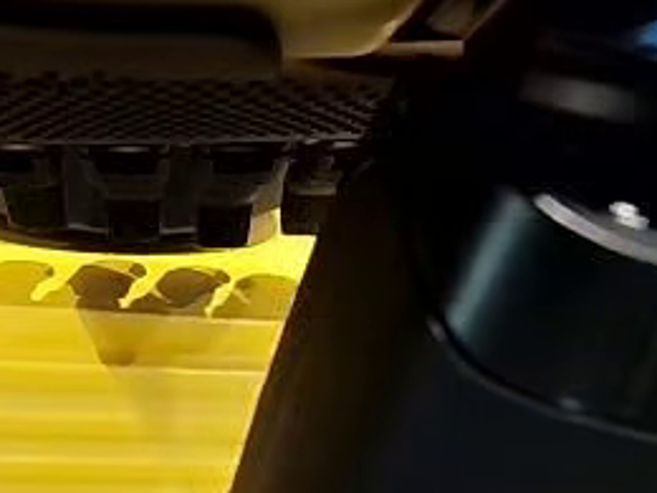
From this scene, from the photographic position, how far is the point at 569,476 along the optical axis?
0.048m

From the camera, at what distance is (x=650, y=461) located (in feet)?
0.157

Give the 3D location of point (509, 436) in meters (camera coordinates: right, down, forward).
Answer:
(0.011, 0.011, 0.048)

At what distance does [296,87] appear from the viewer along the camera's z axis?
0.070 m

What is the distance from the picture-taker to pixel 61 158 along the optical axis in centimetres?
10.3

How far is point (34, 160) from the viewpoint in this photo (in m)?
0.102

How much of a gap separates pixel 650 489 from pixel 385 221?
2.3cm

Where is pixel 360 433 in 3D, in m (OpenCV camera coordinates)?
(0.002, 0.012, 0.051)

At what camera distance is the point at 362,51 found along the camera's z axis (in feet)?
0.199

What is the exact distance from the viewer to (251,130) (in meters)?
0.083

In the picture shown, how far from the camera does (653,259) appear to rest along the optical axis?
0.044 meters

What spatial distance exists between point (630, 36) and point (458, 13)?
0.036ft

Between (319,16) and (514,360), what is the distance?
26mm

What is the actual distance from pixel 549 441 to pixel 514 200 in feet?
0.047

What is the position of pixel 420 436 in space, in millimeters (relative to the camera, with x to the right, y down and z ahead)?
(6, 12, 49)

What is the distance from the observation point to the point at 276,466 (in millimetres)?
62
